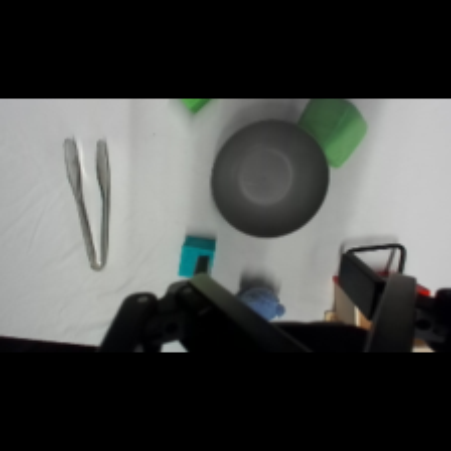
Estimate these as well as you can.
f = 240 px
The grey bowl at (270,180) is roughly 17.6cm across.
